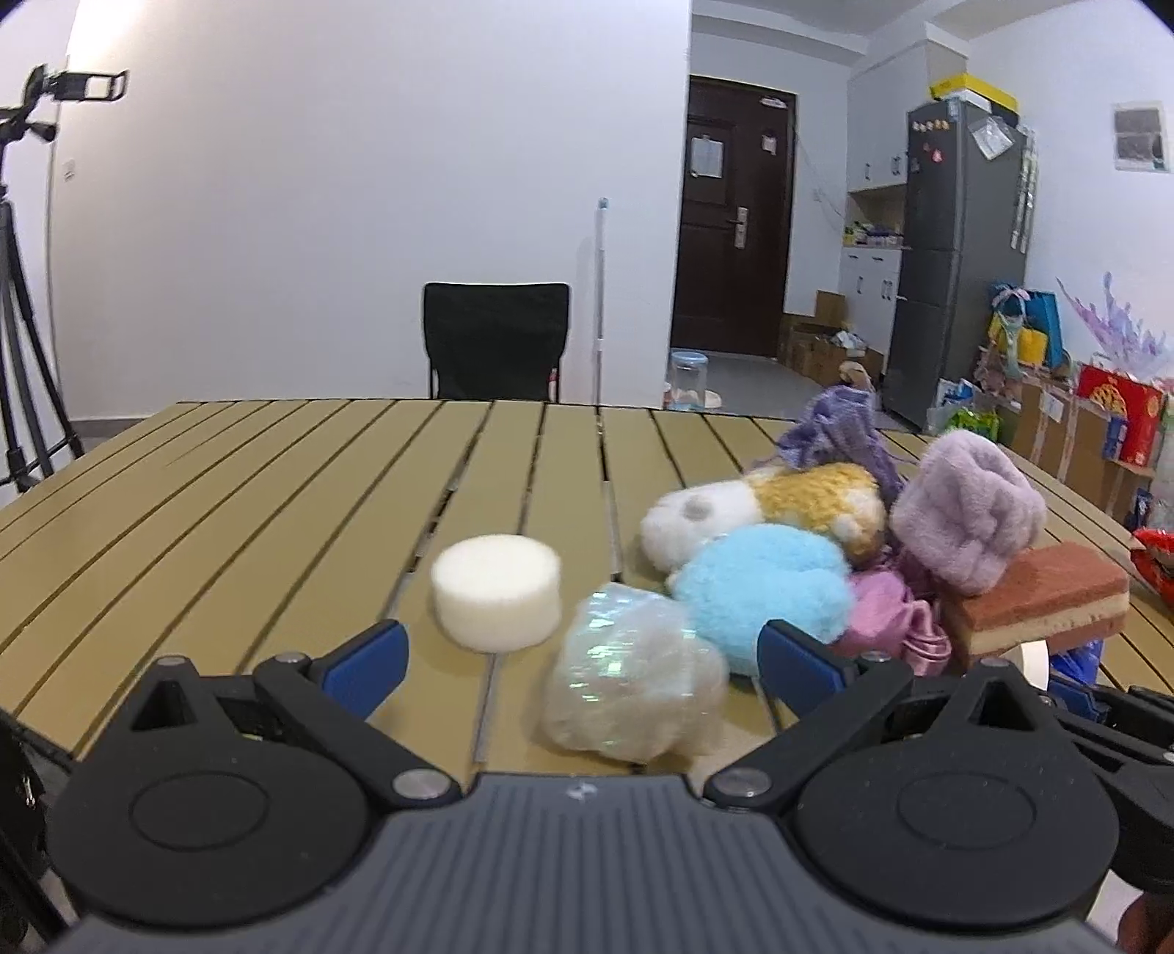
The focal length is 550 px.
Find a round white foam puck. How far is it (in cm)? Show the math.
Position in the image: (495, 588)
Edge pixels: (434, 595), (559, 592)
Size in pixels = √((559 − 434)² + (595 − 592)²) = 125 px
Physical size ≈ 5.7 cm
Distance = focal length × physical size / size in pixels = 550 × 5.7 / 125 = 25.1 cm
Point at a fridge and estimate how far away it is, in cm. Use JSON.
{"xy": [960, 194], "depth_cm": 184.9}
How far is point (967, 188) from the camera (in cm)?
182.7
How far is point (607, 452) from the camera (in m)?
0.488
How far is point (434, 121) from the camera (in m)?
1.411
